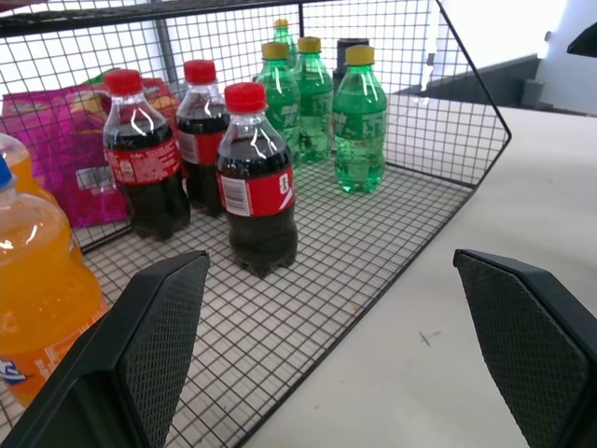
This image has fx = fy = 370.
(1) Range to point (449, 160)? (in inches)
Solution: 20.0 inches.
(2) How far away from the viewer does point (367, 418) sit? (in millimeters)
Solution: 213 millimeters.
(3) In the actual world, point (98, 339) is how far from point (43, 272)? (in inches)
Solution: 5.8 inches.
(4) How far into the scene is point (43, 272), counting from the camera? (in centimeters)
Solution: 17.8 centimeters.
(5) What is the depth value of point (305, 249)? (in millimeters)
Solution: 354 millimeters.
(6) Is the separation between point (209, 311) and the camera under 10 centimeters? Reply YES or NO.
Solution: NO.
